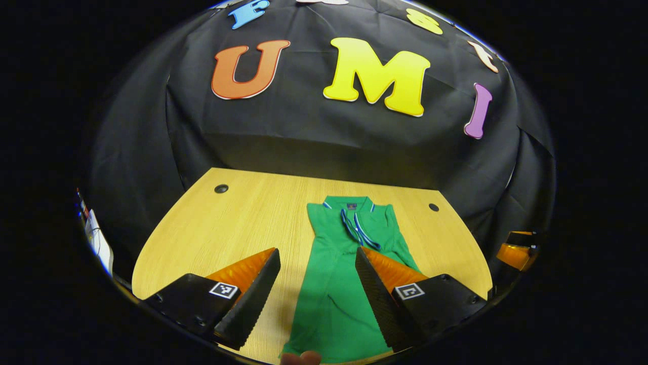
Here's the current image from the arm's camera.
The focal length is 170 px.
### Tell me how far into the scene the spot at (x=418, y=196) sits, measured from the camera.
60.3 centimetres

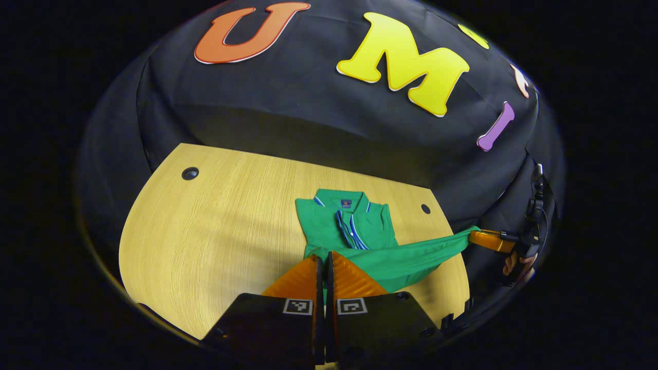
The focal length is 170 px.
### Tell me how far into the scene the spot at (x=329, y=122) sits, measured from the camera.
41.3 centimetres

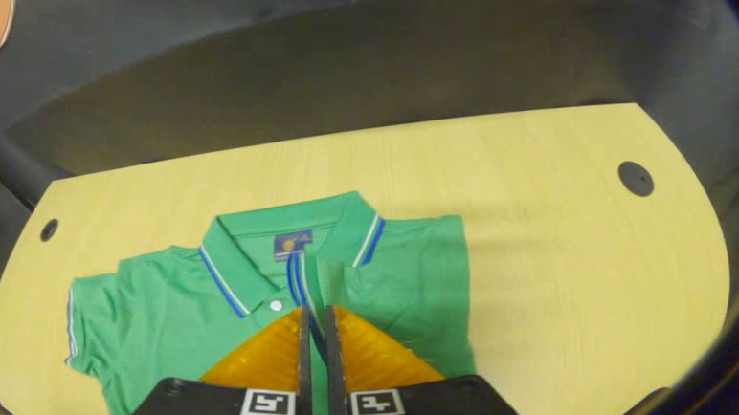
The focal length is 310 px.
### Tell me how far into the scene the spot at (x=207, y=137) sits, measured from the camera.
34.5 centimetres

